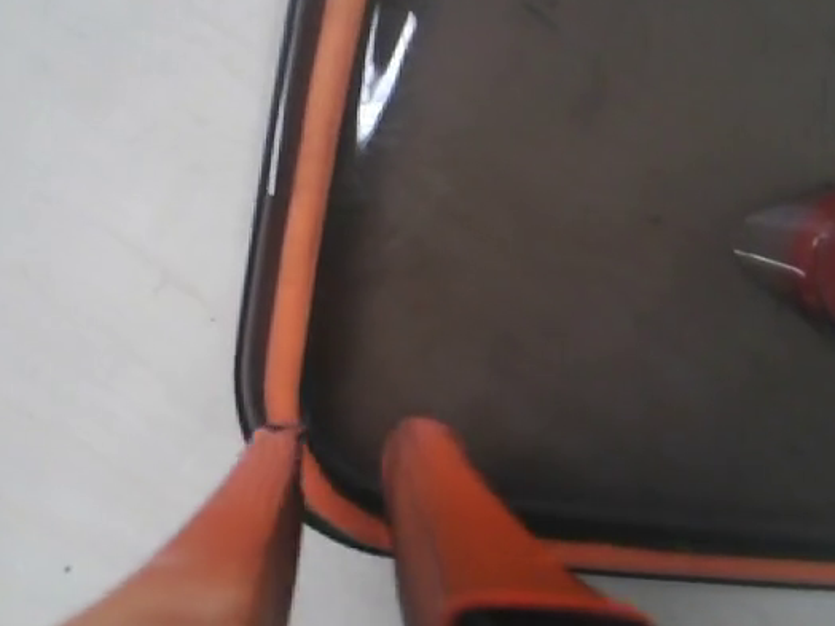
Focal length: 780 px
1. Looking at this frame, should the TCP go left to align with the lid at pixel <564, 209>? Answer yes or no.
No.
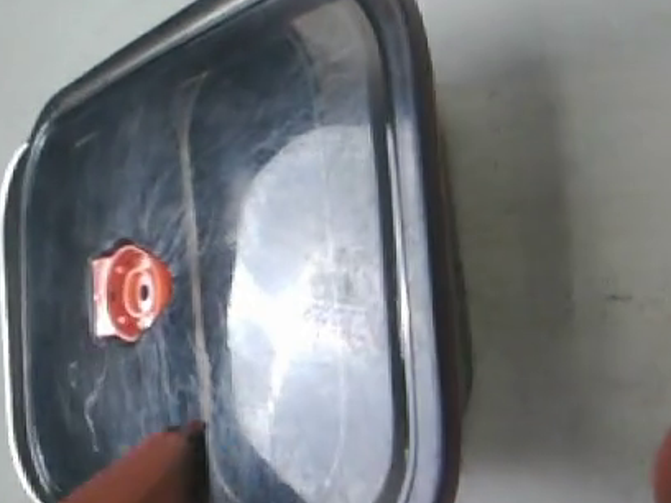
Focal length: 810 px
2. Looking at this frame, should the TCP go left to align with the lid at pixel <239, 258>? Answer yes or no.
Yes.
